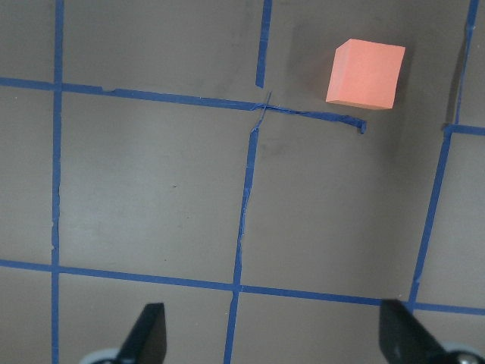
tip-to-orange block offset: Right by 11 centimeters; up by 15 centimeters; forward by 22 centimeters.
